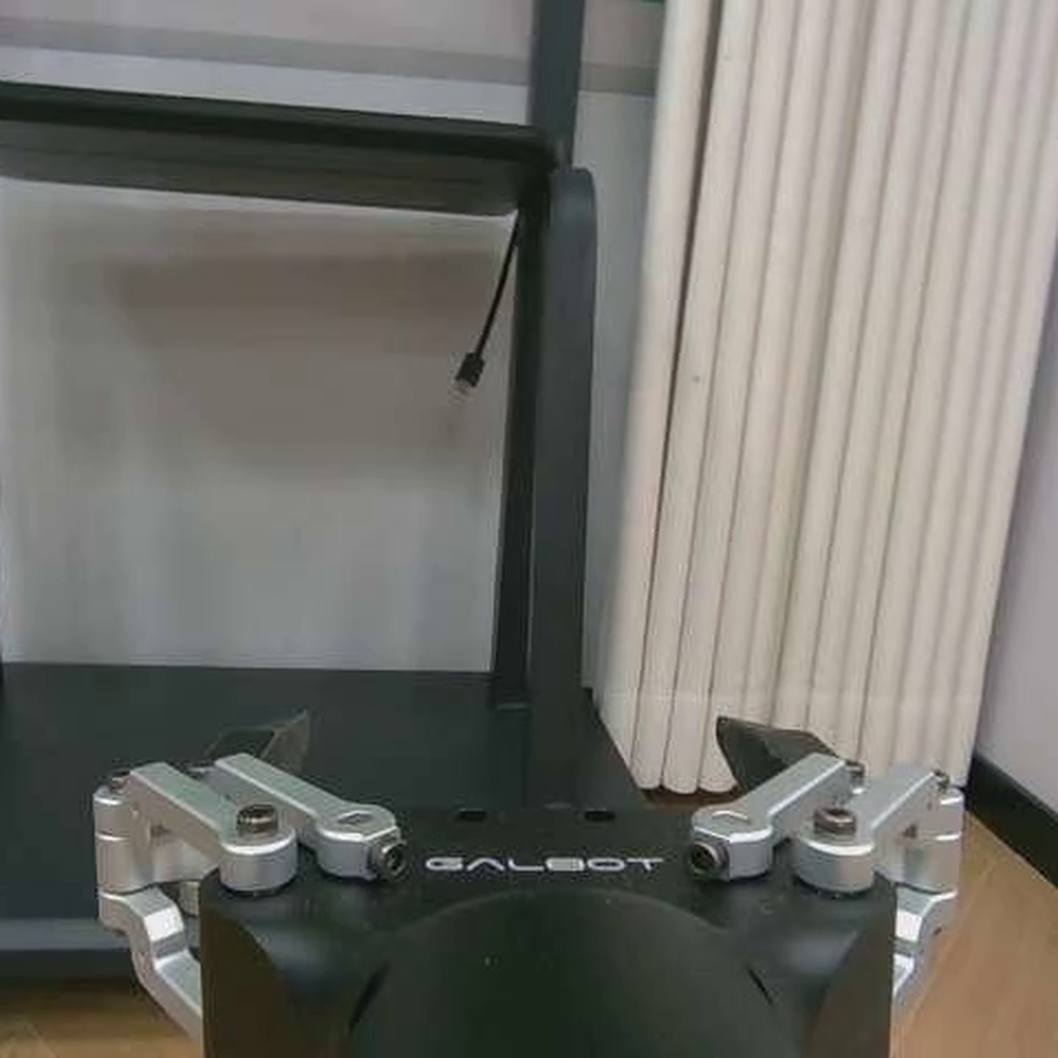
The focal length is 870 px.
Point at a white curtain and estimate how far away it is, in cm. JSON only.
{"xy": [836, 375], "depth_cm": 77.9}
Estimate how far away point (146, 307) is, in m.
0.875
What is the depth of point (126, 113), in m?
0.555
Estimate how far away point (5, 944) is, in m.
0.522
